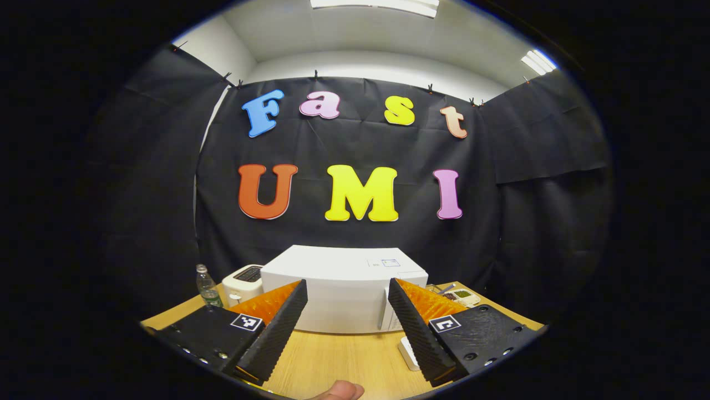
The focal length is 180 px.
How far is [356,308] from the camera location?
0.343 metres

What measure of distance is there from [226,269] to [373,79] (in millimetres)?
1493

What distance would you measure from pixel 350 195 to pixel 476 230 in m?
0.735

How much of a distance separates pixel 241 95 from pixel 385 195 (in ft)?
3.702

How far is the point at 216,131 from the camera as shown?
0.681m

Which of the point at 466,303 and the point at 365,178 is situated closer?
the point at 466,303

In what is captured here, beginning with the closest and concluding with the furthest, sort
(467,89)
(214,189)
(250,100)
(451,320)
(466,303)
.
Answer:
1. (451,320)
2. (466,303)
3. (214,189)
4. (250,100)
5. (467,89)

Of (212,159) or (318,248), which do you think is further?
(212,159)

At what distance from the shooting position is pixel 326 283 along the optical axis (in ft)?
1.102

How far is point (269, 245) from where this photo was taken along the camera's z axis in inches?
28.38

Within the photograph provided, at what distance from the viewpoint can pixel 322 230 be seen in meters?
0.780

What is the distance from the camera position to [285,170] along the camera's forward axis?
0.780m

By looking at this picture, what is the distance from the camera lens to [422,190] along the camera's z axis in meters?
0.831

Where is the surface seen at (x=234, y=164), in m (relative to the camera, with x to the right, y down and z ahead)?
(-0.584, -0.212, 0.721)

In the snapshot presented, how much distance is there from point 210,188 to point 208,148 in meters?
0.248

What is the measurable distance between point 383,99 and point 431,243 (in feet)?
3.116

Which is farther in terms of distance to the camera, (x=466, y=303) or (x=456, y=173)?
(x=456, y=173)

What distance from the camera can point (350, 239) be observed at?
79.7 centimetres

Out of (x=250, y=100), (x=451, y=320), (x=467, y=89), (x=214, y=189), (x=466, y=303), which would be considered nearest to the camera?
(x=451, y=320)

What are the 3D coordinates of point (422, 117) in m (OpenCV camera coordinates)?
(0.412, -0.566, 0.884)

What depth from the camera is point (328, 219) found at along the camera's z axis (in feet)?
2.594

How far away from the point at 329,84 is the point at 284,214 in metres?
0.891

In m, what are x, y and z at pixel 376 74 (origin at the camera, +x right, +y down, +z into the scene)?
(0.165, -0.993, 0.909)
